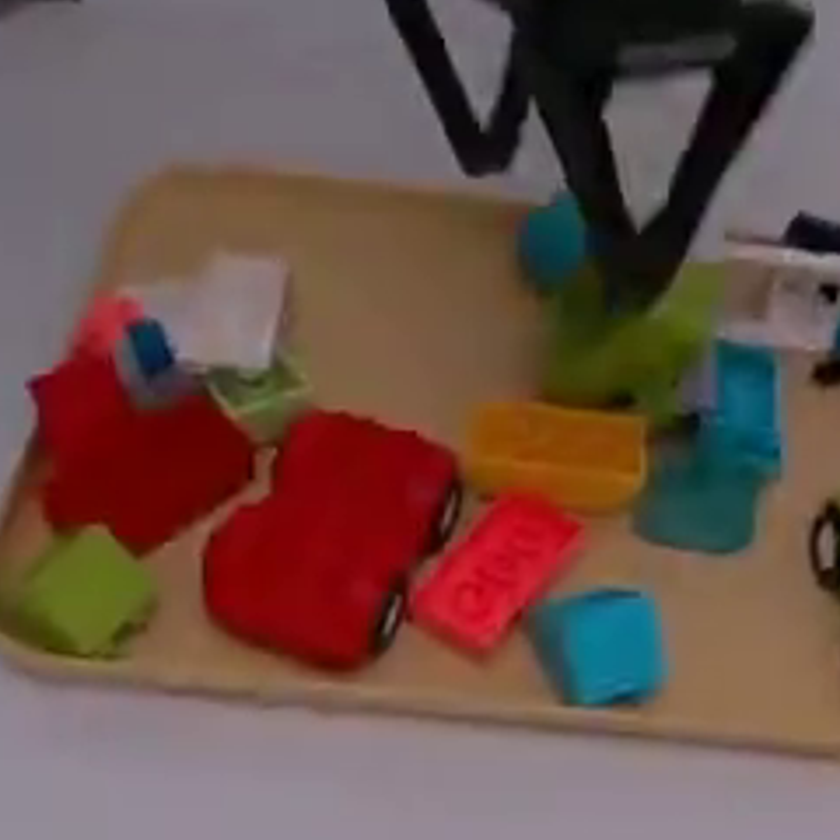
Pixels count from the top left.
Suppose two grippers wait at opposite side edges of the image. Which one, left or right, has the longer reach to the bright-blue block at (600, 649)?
left
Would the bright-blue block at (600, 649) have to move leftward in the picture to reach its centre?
yes
